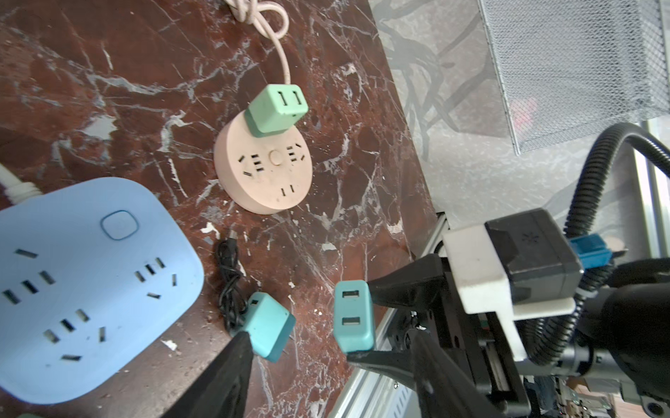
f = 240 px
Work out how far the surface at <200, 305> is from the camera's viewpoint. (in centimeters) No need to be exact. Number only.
20
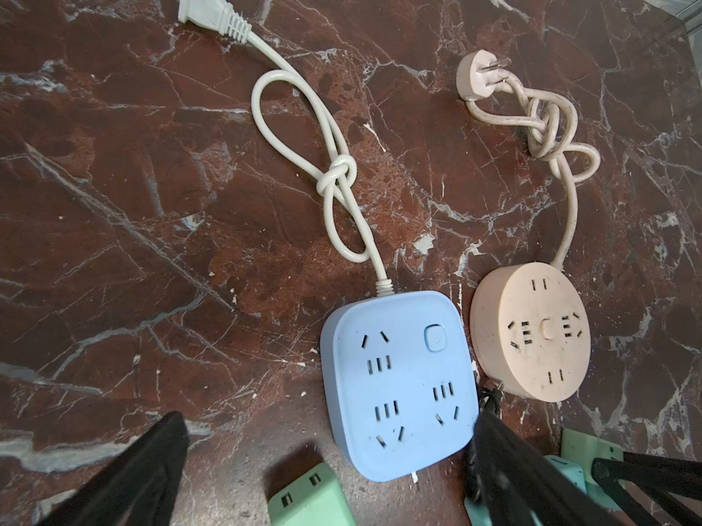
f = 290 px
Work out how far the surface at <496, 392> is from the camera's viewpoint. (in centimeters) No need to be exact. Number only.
23
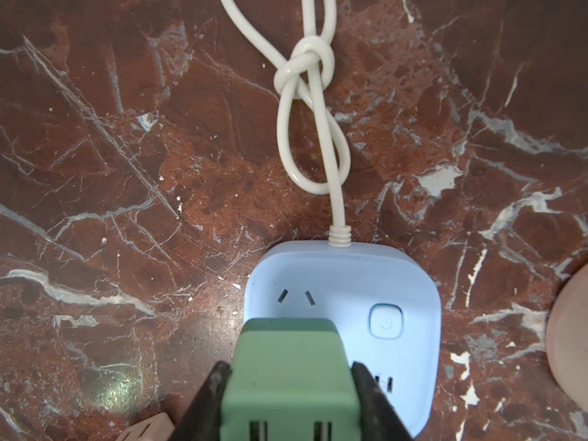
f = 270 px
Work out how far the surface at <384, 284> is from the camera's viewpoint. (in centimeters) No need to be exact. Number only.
13
